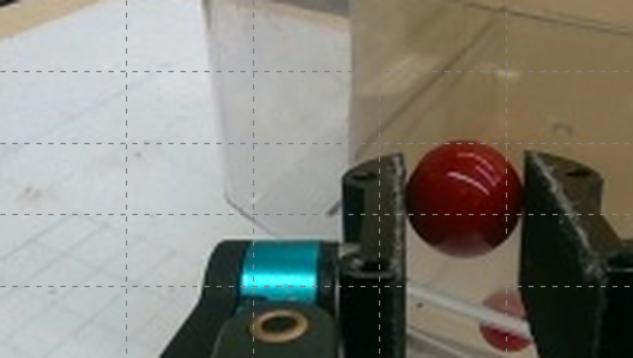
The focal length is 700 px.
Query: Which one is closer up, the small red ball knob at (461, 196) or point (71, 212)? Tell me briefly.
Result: The small red ball knob at (461, 196) is closest.
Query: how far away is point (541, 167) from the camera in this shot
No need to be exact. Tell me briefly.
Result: Maybe 9 centimetres.
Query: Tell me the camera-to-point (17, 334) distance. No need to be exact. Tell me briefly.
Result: 27 centimetres from the camera.
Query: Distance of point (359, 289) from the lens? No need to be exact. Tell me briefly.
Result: 7 centimetres or so.
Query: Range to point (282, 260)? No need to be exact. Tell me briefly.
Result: It's roughly 8 centimetres from the lens.
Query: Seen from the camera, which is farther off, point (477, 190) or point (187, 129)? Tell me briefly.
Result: Point (187, 129) is farther.
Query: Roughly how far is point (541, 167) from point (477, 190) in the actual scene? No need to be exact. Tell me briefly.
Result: It comes to 1 centimetre.
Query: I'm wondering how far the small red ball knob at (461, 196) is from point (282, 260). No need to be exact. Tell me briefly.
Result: Close to 3 centimetres.
